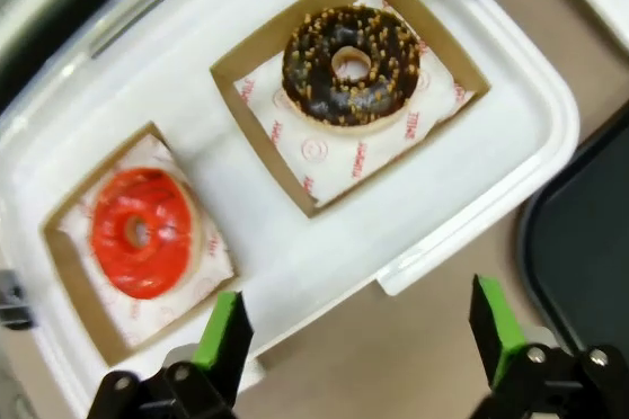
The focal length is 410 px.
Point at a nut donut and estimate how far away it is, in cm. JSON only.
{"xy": [369, 35], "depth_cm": 25.8}
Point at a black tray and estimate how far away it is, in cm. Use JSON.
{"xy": [602, 232], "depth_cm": 24.8}
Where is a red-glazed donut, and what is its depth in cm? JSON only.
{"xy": [143, 238], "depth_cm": 27.1}
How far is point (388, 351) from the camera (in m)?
0.26
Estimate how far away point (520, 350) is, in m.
0.09
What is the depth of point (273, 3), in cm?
31.2
